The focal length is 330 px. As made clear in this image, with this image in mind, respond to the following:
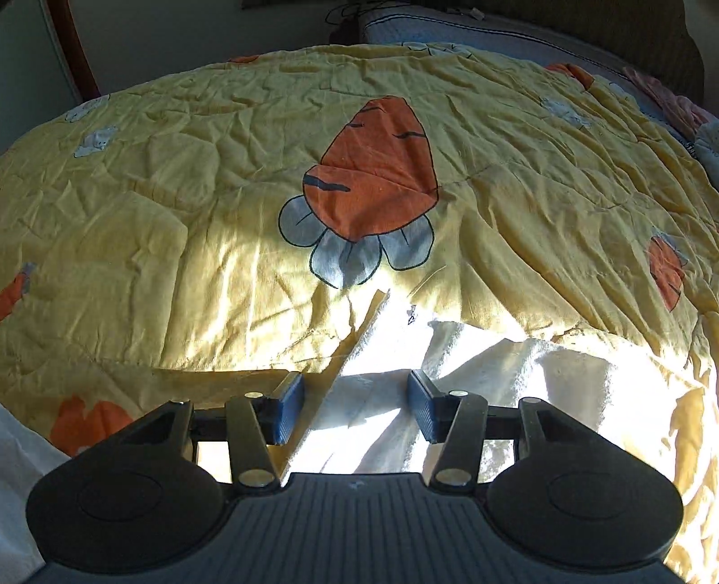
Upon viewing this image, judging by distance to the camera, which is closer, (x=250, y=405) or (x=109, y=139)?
(x=250, y=405)

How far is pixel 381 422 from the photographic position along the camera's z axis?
4.96 inches

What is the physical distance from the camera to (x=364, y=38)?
0.56 m

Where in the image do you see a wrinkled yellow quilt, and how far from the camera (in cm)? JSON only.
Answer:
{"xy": [180, 189], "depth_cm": 21.6}

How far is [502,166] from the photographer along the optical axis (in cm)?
22.4

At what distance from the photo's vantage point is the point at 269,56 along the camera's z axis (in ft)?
1.16

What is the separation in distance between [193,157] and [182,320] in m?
0.16

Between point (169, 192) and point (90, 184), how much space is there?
119 mm

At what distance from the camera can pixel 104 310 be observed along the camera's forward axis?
166 mm

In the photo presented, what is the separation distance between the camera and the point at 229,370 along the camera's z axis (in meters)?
0.15

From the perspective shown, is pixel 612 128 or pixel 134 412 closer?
pixel 134 412

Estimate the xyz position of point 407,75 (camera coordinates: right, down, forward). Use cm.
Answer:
(5.3, -25.7, 30.6)

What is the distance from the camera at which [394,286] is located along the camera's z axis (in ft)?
0.57

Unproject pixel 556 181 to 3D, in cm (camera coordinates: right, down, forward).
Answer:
(15.3, -9.8, 21.7)

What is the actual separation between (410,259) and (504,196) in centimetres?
9.1

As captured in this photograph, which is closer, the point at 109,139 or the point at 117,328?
the point at 117,328

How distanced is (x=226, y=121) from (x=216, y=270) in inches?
7.25

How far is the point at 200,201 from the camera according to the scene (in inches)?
8.19
